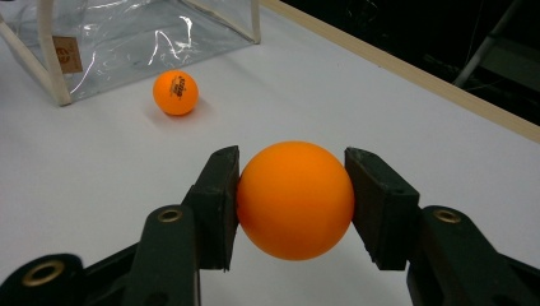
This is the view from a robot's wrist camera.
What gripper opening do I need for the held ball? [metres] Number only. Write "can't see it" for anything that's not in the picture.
0.036
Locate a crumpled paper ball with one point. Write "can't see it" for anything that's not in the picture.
can't see it
